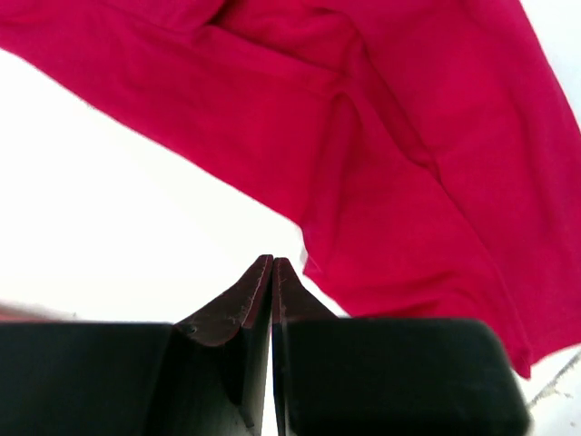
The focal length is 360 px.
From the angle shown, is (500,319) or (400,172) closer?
(400,172)

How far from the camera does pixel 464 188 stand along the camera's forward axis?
9.87 inches

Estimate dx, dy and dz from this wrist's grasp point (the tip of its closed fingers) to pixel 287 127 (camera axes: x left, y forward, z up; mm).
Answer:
(-6, 94, 83)

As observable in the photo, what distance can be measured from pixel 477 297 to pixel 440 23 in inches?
7.91

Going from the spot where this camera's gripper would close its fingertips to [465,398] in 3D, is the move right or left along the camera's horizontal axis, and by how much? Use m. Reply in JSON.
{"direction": "right", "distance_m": 0.021}

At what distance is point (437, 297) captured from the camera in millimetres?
284

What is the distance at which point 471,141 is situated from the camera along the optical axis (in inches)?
9.43

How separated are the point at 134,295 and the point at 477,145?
11.69 inches

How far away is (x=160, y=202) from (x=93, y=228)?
0.065m

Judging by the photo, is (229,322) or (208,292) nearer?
(229,322)

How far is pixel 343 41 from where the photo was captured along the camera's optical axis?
0.224 metres

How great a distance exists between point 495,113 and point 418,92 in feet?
0.176

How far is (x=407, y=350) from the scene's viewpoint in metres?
0.033

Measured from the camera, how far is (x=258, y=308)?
0.294ft

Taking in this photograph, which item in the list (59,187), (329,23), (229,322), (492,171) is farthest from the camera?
(59,187)

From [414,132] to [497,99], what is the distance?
0.056m

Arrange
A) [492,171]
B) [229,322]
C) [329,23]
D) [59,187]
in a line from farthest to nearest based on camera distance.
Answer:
[59,187]
[492,171]
[329,23]
[229,322]

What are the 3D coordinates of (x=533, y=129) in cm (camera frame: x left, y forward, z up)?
(-16.5, 23.4, 6.3)

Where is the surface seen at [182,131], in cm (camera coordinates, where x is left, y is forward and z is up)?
(7.3, 24.9, 6.5)

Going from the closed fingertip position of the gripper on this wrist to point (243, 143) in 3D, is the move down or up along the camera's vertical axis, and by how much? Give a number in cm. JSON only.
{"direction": "up", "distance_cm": 7.3}

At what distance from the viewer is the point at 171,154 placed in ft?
0.863

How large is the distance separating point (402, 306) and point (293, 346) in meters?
0.277

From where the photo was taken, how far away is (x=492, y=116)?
0.233 m

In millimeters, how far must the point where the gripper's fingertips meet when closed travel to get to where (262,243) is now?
135

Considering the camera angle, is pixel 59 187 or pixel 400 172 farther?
pixel 59 187

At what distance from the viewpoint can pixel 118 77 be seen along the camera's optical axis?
0.242 m

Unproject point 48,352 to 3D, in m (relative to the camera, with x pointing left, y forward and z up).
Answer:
(0.022, 0.033, -0.012)
